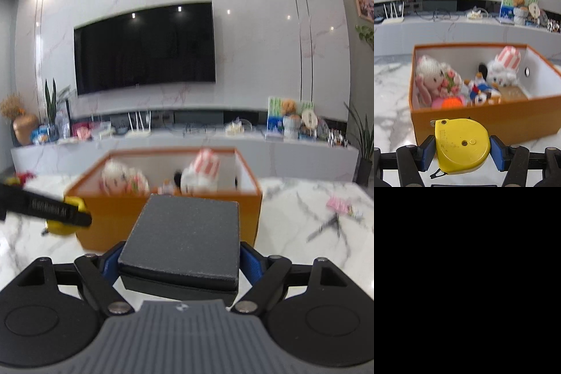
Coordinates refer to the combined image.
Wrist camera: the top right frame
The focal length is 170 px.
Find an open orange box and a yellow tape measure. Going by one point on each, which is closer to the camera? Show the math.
Open orange box: at (492, 120), depth ~ 22.6 cm
Yellow tape measure: at (461, 147), depth ~ 12.2 cm
Compare the depths: 12.2 < 22.6
Closer to the camera: yellow tape measure
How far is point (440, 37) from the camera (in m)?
1.307
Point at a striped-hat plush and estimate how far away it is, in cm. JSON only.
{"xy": [504, 70], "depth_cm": 35.7}
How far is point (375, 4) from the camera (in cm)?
123.3
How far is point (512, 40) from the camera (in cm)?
138.1
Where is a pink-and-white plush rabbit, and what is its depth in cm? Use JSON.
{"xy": [433, 81], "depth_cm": 30.8}
